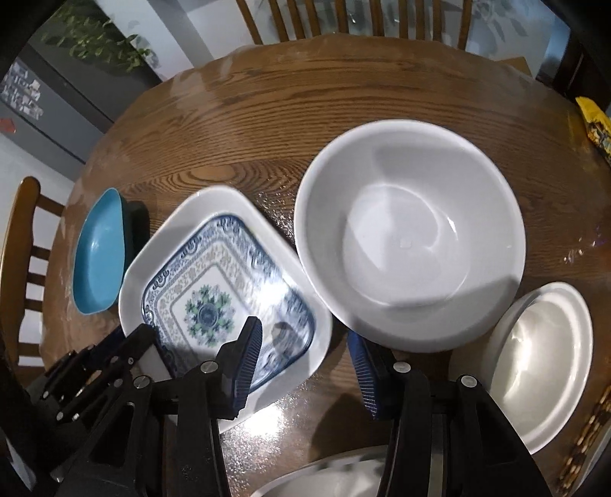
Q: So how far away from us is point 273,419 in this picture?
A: about 11.8 cm
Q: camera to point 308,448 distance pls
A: about 10.9 cm
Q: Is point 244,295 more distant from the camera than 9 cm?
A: yes
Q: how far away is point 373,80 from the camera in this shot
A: about 16.0 cm
